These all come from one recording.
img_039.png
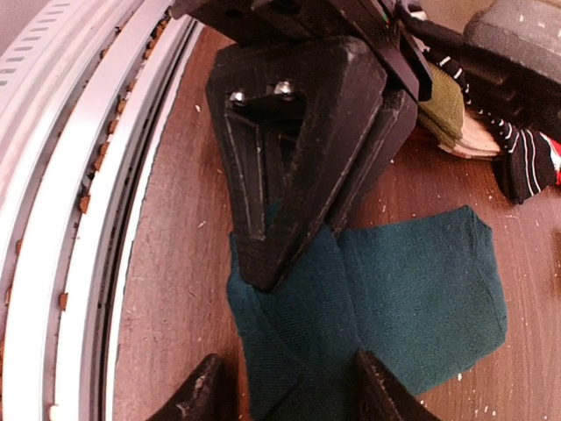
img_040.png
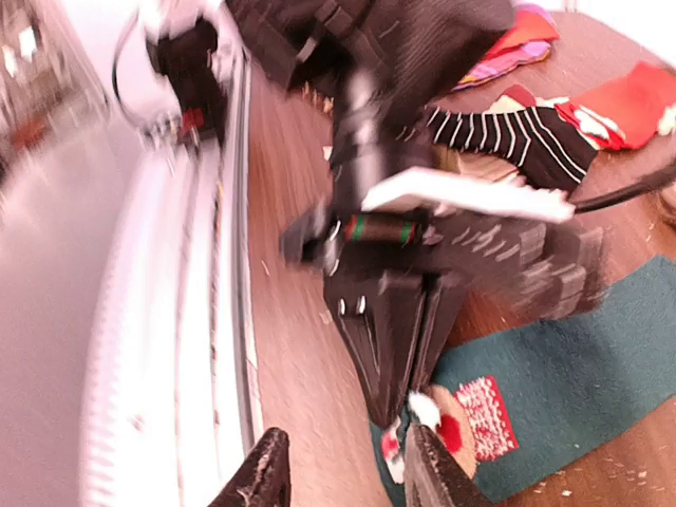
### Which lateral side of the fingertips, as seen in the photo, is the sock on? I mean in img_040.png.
Right.

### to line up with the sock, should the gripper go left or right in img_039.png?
Right.

